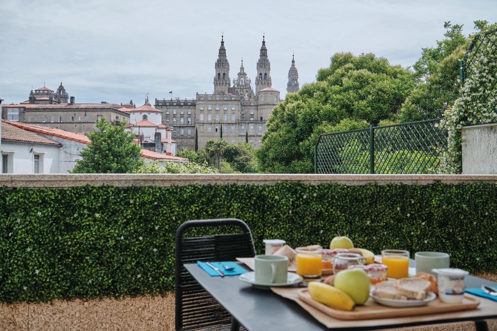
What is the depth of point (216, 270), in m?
2.180
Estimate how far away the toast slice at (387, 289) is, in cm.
158.4
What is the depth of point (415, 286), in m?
1.596
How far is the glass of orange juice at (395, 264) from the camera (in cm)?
190.7
